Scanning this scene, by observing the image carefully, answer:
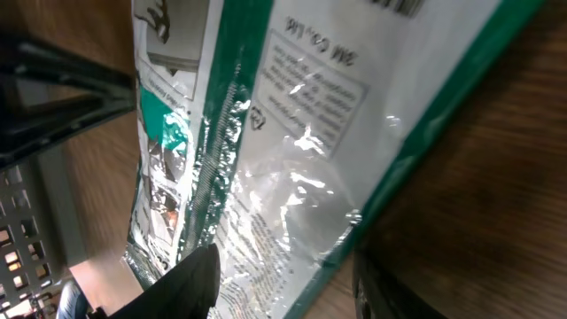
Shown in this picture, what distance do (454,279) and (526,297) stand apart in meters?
0.01

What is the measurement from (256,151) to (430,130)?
56 mm

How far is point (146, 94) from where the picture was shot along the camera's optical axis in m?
0.13

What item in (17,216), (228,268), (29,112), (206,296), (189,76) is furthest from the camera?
(17,216)

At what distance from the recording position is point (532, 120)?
6.0 centimetres

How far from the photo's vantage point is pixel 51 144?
0.15m

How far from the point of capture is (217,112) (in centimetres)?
10.6

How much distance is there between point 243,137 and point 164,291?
0.06 metres

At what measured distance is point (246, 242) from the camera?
0.12 m

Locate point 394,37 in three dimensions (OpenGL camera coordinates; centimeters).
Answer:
(2.8, 3.0, -7.1)

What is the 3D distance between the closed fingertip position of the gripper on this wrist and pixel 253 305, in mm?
54

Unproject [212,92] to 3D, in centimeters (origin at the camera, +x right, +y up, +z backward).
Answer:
(-2.5, 2.4, -10.4)

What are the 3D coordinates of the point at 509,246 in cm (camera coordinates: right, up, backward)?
(5.5, -2.1, -6.8)

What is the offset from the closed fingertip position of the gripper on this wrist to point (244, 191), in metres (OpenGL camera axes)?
(-0.014, 0.022, -0.018)

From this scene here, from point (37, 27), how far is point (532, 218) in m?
0.42

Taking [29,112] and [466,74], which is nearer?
[466,74]

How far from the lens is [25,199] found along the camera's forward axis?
13.42 inches

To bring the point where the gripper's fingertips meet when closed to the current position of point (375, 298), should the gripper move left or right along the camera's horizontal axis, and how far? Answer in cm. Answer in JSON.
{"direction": "right", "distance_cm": 2.3}

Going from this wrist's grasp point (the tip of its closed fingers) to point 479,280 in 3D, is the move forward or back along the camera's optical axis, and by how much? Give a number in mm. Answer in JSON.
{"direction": "back", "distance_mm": 20}

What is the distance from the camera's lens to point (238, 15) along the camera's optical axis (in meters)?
0.09

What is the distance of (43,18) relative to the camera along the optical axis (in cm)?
27.7

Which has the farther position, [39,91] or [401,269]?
[39,91]

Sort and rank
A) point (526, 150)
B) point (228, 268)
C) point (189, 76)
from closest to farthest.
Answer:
point (526, 150)
point (189, 76)
point (228, 268)

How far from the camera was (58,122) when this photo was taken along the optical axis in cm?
15.2

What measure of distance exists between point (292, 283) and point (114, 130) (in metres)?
0.19

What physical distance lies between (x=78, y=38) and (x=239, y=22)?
0.700 ft

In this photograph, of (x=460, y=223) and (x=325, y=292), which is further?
(x=325, y=292)
